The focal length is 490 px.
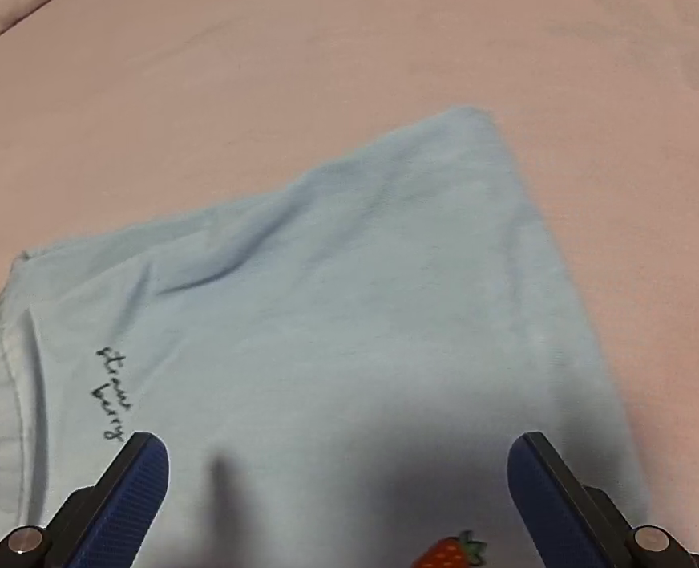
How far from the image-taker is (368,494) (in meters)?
0.14

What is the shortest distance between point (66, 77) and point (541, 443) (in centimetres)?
43.8

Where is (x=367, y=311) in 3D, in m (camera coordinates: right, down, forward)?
(0.006, 0.009, 0.168)

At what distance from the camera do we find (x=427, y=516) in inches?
5.10

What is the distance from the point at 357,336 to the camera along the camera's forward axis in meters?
0.16

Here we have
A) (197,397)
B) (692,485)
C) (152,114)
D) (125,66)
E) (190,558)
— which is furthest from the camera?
(125,66)

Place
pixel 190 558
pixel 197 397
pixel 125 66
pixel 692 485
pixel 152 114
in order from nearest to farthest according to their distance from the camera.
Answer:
pixel 692 485
pixel 190 558
pixel 197 397
pixel 152 114
pixel 125 66

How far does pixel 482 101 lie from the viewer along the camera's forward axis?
204 mm

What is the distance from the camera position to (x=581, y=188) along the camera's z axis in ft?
0.55

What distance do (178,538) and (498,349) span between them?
0.12m

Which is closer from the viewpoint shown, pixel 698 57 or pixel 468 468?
pixel 468 468

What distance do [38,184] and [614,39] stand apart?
0.35 metres

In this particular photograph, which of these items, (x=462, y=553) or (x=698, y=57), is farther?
(x=698, y=57)

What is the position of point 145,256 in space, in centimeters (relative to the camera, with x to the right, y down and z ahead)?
(-9.1, -1.3, 20.9)

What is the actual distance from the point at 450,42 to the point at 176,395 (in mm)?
210

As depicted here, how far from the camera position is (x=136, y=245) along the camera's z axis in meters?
0.21

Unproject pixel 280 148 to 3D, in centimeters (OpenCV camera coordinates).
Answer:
(-3.1, -6.2, 22.2)

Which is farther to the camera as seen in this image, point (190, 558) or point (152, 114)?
point (152, 114)

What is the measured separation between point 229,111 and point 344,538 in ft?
0.70

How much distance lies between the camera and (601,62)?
0.20m

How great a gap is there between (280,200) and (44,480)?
0.15 m

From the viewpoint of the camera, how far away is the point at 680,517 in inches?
4.25

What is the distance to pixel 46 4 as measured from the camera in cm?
51.8
